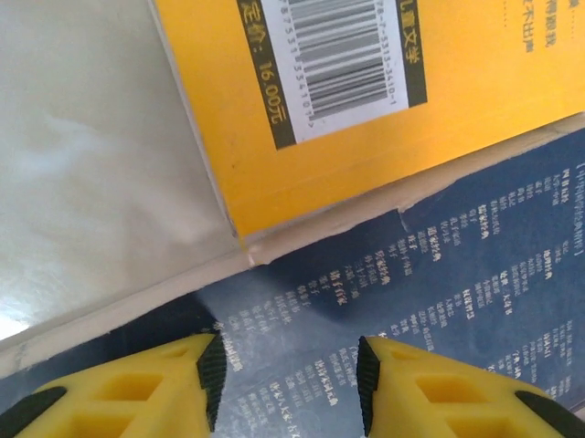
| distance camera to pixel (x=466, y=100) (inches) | 3 |
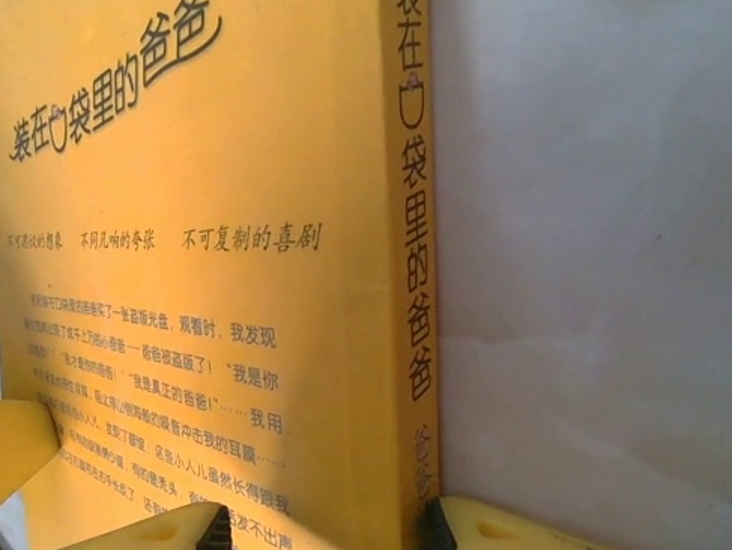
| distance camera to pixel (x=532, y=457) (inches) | 3 |
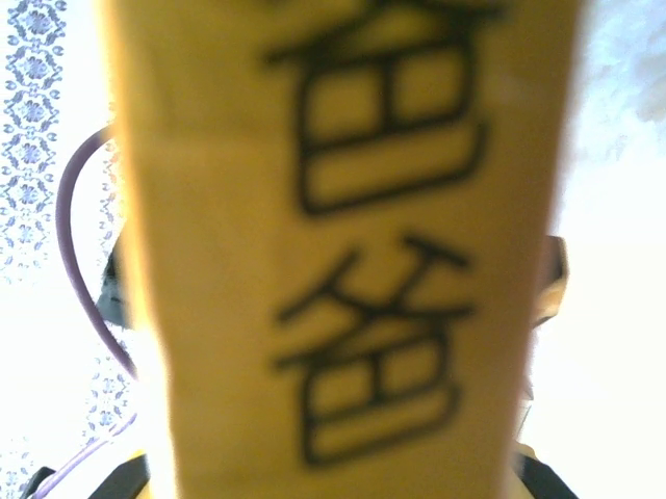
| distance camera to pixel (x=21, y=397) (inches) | 22 |
